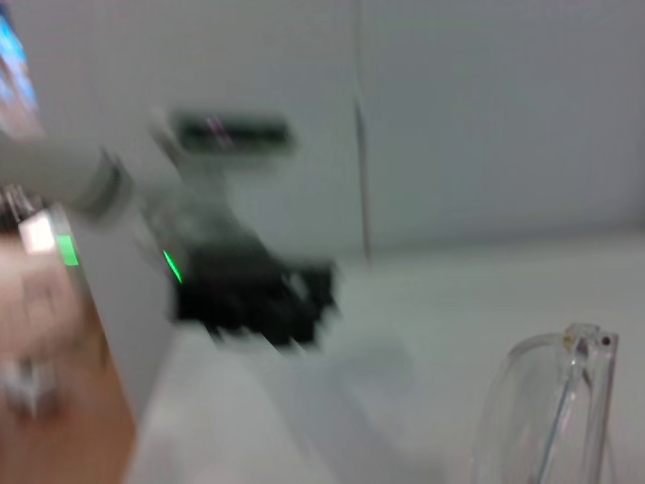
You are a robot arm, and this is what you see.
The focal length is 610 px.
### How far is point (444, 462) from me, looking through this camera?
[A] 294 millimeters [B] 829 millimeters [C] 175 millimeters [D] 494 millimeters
[D] 494 millimeters

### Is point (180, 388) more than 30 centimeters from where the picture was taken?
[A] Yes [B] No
[A] Yes

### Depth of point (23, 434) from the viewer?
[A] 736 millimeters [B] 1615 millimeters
[B] 1615 millimeters

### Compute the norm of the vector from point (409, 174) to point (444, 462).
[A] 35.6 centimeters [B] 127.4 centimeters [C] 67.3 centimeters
[A] 35.6 centimeters

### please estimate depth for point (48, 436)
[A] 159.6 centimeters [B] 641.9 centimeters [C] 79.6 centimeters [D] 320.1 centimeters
[A] 159.6 centimeters

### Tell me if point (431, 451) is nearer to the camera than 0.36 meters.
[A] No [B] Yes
[A] No

